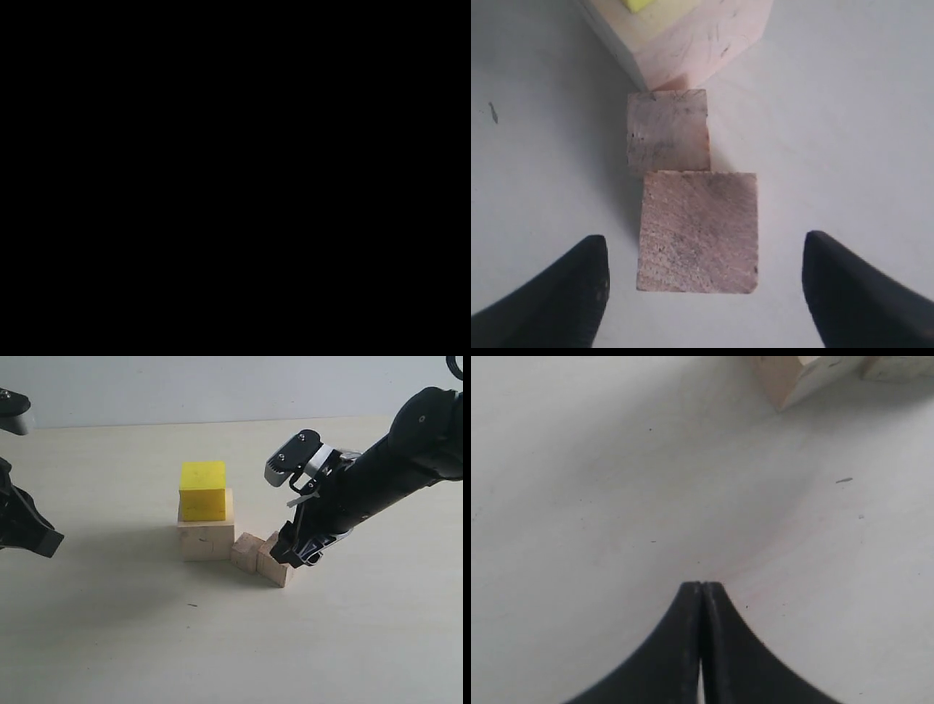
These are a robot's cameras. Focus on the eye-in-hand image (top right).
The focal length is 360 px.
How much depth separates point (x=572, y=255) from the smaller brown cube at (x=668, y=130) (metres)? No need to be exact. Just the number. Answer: 0.07
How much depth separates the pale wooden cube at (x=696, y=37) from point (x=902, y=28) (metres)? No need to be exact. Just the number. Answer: 0.06
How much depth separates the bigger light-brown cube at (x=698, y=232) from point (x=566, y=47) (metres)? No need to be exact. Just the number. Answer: 0.07
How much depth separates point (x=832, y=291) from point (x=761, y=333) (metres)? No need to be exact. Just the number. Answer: 0.09
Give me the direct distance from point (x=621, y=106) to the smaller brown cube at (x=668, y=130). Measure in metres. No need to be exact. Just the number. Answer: 0.06
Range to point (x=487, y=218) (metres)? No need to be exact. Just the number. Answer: 0.20
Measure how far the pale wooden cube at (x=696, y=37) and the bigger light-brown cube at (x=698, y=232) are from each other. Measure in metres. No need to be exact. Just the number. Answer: 0.08
